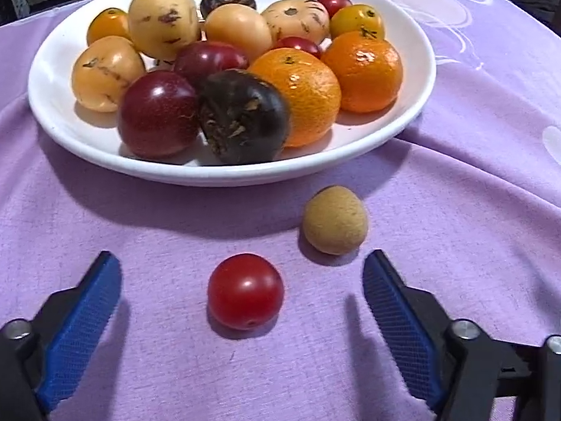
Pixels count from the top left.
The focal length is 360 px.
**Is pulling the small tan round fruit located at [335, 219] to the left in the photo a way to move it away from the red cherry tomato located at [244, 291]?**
No.

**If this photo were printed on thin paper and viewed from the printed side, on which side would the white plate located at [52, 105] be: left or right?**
Left.

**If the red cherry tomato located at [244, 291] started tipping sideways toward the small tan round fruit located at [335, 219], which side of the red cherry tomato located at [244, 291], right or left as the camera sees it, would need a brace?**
Right.

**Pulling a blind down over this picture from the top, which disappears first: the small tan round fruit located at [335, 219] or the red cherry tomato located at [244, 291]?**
The small tan round fruit.

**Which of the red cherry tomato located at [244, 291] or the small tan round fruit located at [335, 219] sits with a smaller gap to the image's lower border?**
The red cherry tomato.

